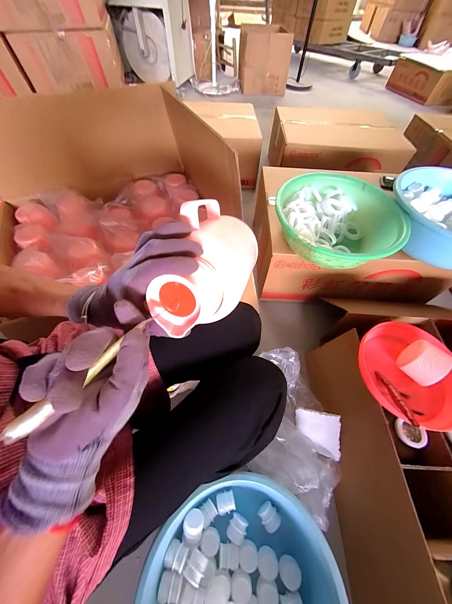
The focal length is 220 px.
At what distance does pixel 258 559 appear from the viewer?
0.511 m

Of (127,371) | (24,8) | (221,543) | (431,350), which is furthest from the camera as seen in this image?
(24,8)

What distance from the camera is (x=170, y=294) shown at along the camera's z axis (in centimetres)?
23.7

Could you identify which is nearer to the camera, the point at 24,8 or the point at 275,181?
the point at 275,181

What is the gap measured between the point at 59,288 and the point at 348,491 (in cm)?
78.9

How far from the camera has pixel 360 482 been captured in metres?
0.544

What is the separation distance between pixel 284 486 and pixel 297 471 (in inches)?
1.79

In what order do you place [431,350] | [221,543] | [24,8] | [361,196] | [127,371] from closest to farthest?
1. [127,371]
2. [431,350]
3. [221,543]
4. [361,196]
5. [24,8]

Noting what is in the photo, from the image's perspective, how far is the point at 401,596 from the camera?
432 mm

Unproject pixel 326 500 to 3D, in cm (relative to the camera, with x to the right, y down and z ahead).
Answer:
(24.6, 47.9, 53.6)

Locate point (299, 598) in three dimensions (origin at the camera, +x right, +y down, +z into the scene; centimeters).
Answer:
(16.1, 64.3, 48.9)

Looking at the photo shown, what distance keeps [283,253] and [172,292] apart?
51.2 cm

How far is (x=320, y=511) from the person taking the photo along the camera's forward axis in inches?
20.46

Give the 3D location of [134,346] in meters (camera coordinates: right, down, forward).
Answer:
(-0.081, 0.039, 0.195)

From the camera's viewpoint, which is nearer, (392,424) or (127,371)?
(127,371)

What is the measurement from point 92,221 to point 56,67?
140.7 cm

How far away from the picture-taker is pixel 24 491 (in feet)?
0.546

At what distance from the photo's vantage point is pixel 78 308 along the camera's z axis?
0.267 metres

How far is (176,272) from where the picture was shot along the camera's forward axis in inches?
8.46

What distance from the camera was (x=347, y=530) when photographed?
0.551 m

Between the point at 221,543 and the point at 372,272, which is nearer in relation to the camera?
the point at 221,543

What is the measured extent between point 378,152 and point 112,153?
4.314 ft

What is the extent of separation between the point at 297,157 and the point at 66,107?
3.286 ft
